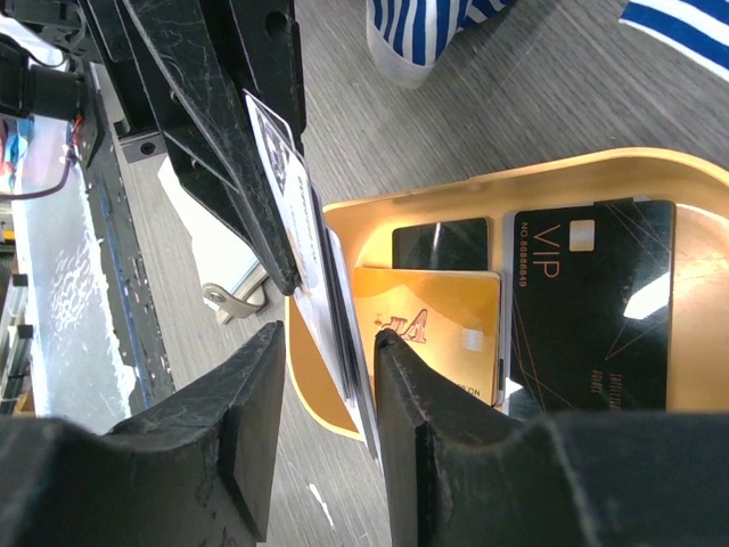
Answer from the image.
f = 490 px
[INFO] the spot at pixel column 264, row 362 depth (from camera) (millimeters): 116
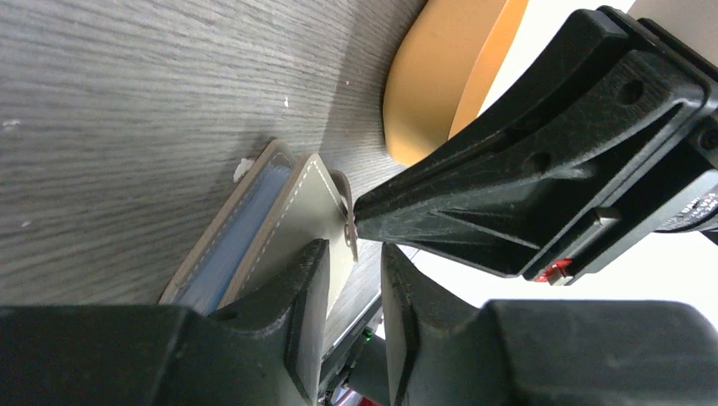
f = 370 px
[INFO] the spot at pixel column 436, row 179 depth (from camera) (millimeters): 147
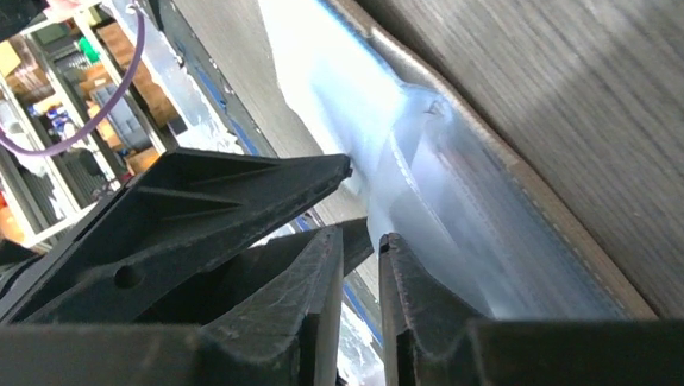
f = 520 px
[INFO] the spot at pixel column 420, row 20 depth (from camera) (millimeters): 108
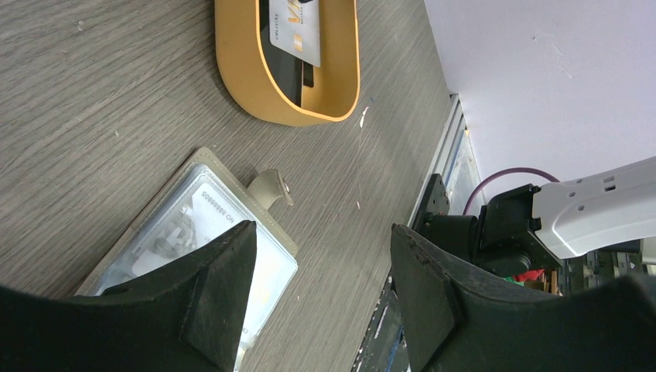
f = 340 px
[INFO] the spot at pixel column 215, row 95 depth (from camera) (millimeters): 199
